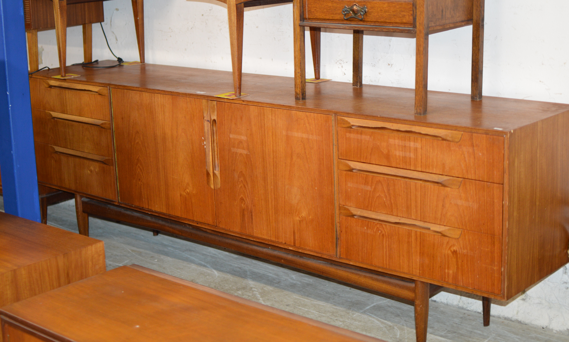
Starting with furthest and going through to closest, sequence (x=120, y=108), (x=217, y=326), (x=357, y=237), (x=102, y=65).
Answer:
(x=102, y=65), (x=120, y=108), (x=357, y=237), (x=217, y=326)

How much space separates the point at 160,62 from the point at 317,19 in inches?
59.0

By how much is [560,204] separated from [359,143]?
0.72 m

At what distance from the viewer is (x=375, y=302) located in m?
2.53

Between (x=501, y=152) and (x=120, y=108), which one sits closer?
(x=501, y=152)

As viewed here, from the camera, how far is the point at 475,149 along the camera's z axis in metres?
1.78

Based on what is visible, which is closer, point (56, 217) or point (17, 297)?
point (17, 297)

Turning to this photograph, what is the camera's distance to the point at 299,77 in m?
2.29

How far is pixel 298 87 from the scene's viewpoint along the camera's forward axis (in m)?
2.29

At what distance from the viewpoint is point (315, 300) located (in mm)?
2561

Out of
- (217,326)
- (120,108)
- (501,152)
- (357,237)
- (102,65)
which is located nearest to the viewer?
(217,326)

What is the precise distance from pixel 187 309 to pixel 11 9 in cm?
154

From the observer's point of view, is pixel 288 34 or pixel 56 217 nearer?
pixel 288 34

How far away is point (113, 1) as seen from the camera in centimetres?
350

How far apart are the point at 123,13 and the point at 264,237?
1.82m

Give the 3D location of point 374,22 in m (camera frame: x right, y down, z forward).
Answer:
(0.31, -0.51, 2.03)

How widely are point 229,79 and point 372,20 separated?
1.01 meters

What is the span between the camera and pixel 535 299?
2328mm

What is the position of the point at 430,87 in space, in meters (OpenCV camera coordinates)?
(0.61, -0.35, 2.46)

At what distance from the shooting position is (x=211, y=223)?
8.50 ft

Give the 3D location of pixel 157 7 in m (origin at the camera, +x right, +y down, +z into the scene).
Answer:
(-0.71, -0.92, 3.32)

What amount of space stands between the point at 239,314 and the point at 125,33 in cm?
273

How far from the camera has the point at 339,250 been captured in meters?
2.20
